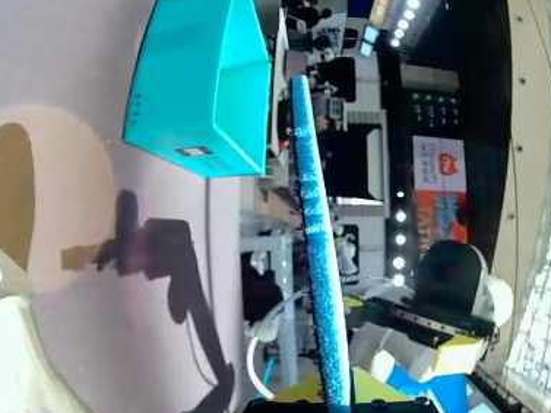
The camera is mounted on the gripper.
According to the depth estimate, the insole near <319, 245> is 0.08 m from the camera.
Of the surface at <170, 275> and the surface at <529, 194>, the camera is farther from the surface at <529, 194>.
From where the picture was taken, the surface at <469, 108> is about 5.54 m away.
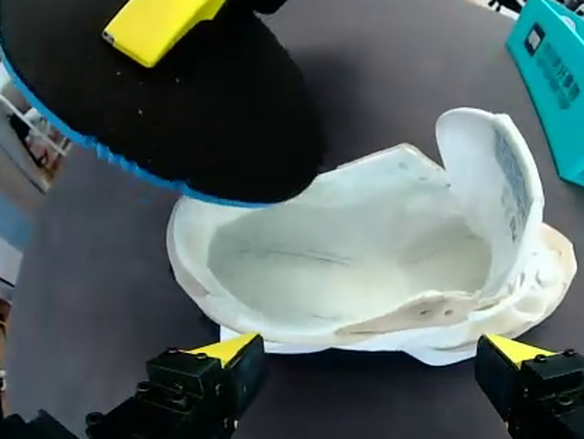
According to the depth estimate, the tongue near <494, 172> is 0.09 m from the camera.
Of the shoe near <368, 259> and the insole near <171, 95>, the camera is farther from the shoe.
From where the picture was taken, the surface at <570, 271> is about 0.15 m away.
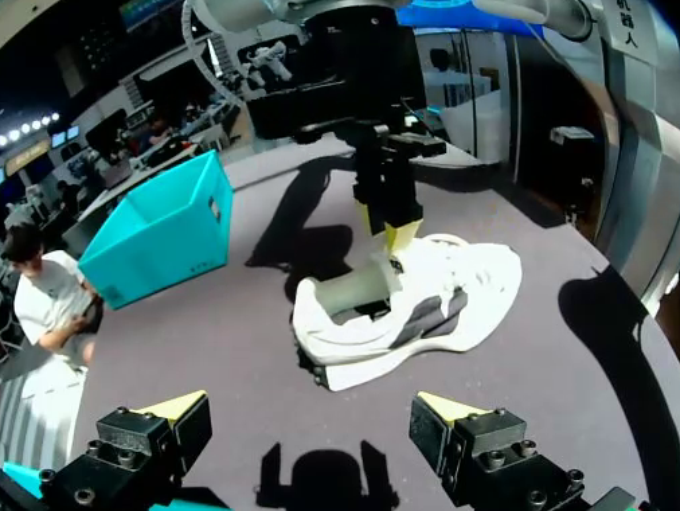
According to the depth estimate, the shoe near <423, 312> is 0.25 m from the camera.
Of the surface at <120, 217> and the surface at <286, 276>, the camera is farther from the surface at <120, 217>.
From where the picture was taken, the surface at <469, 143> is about 1.91 m away.
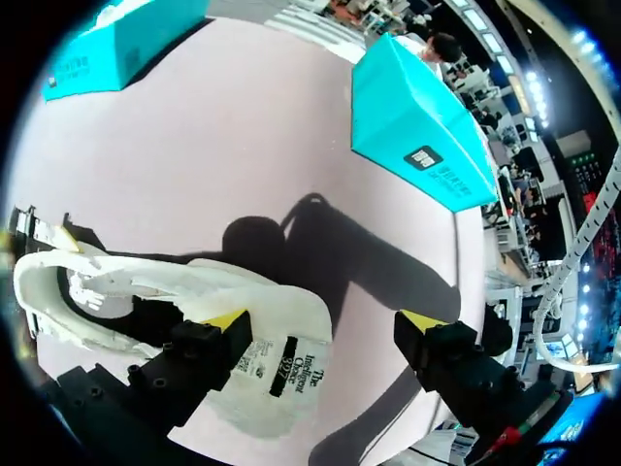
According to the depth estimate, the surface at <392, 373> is 0.29 m from the camera.
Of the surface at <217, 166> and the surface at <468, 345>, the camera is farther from the surface at <217, 166>.
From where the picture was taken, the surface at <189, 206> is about 0.18 m away.
